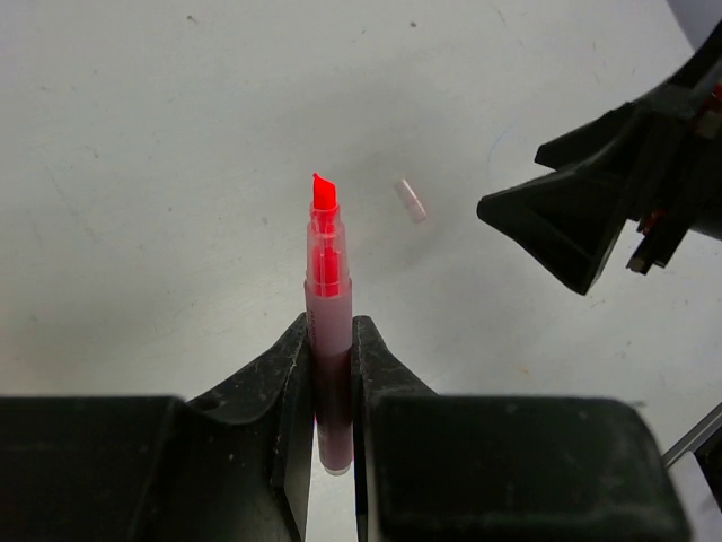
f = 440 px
Judging by eye, the red highlighter seen at x=327, y=294 is 0.10 metres from the camera.
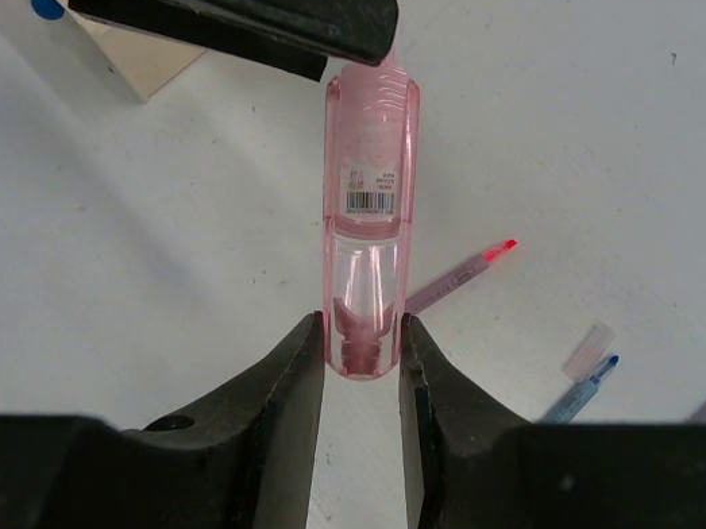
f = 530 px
Judging by eye, the pink marker seen at x=369, y=154 is 0.14 metres from the camera.
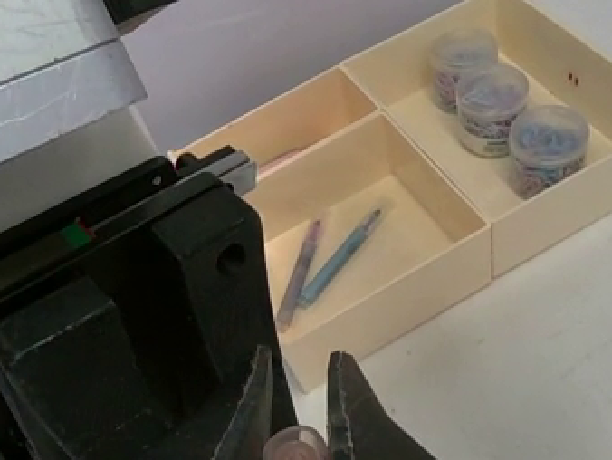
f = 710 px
Judging by eye, the spot at x=506, y=69 is 0.59 metres from the camera.
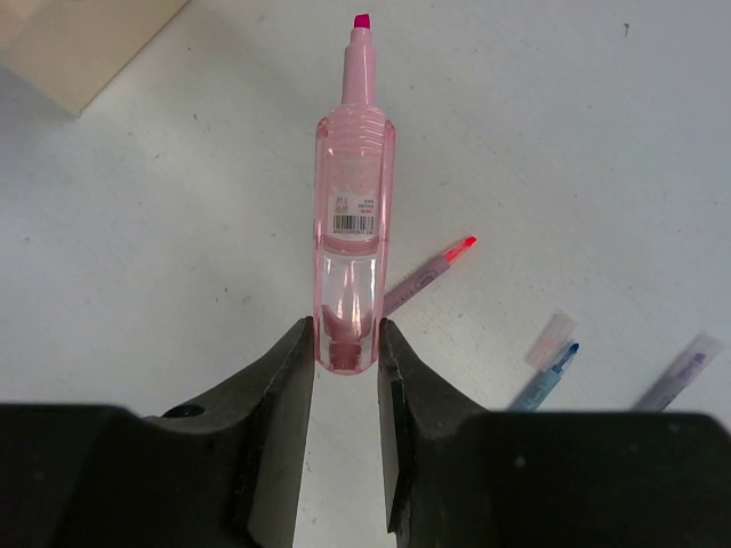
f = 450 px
Judging by eye, the desk seen at x=171, y=287 is 0.28 metres from the camera.
